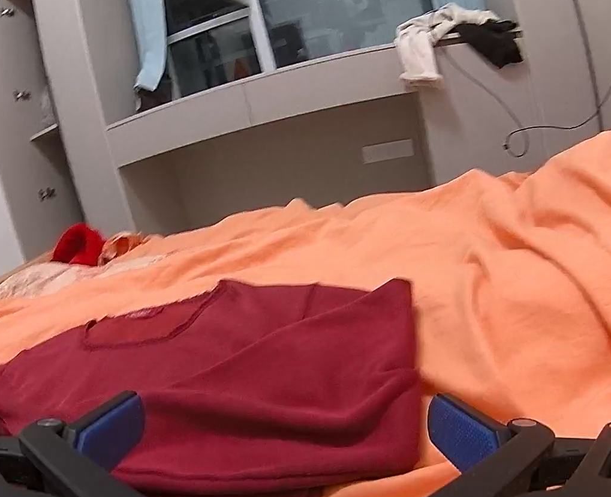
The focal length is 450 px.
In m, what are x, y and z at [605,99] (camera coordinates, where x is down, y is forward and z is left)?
(-0.619, 1.413, -1.193)

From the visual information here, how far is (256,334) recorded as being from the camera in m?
0.335

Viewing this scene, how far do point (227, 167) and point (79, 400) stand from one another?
6.963ft

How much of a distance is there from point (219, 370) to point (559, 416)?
0.212 m

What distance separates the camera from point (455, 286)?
0.321 metres

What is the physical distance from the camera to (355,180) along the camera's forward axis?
2240 millimetres

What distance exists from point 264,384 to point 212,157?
2.192m

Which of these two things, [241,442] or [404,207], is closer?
[241,442]

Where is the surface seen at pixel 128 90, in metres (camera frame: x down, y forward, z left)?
(-0.816, 2.036, 0.880)

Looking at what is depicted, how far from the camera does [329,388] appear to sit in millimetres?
245

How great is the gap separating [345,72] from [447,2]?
2.469 ft

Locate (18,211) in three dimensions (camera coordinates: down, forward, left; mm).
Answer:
(-214, 1883, 1413)

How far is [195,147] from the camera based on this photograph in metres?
2.320

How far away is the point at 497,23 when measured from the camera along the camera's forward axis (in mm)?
1458

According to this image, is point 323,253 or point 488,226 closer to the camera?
point 488,226

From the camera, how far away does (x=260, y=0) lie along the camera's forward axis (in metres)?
2.335

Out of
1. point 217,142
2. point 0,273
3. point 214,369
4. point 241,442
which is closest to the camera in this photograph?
point 241,442

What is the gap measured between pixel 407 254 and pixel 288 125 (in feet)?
6.197

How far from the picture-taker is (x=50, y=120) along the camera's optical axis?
2058 millimetres

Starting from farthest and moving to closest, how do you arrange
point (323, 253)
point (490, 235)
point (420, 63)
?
point (420, 63)
point (323, 253)
point (490, 235)

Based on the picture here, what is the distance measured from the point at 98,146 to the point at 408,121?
1.485 m

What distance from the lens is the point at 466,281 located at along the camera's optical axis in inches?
12.27

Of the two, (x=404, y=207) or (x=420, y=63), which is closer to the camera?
(x=404, y=207)
